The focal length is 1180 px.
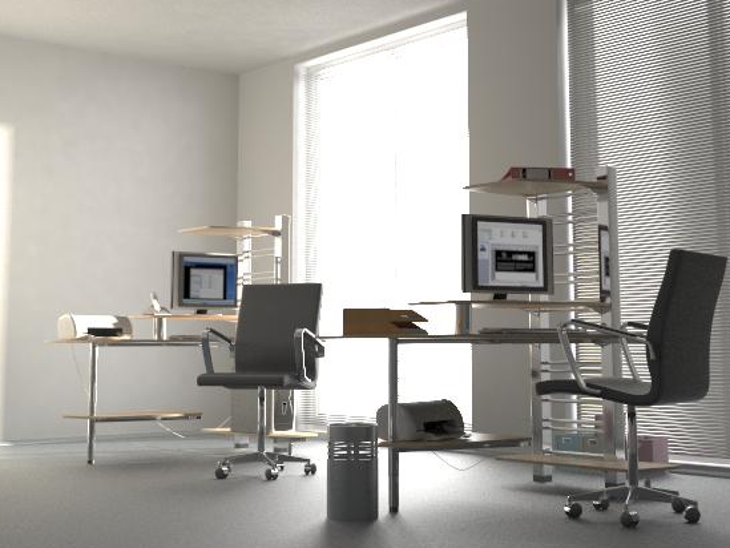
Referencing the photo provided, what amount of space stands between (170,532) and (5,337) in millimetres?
4597

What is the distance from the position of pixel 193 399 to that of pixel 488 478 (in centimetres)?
392

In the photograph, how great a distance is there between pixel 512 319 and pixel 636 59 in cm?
178

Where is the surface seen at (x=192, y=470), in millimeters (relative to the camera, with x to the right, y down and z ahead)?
(-969, 1096, 6741)

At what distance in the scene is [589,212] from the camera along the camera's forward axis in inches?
231

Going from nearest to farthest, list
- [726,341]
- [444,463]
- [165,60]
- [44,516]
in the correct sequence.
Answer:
[44,516]
[726,341]
[444,463]
[165,60]

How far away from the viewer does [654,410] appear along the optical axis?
6625 mm

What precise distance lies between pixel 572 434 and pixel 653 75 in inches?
82.6

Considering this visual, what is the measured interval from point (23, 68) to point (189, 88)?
1.42 meters

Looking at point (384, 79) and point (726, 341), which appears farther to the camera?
point (384, 79)

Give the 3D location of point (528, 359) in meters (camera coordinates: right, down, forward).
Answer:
(1.01, 0.53, 7.29)

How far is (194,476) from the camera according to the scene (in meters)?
6.39

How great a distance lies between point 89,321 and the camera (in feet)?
24.1

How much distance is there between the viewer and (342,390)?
8.83 m

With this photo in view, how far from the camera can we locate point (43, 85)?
8.89m

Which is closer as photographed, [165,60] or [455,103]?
[455,103]

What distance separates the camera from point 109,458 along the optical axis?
7.51 meters

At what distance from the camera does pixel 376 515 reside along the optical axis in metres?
4.79

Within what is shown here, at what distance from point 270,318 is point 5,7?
3.08 m

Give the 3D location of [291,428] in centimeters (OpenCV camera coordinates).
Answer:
(-46, 98, 761)

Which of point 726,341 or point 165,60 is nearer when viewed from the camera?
point 726,341

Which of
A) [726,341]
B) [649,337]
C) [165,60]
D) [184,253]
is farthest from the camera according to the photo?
[165,60]

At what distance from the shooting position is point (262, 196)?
965 cm
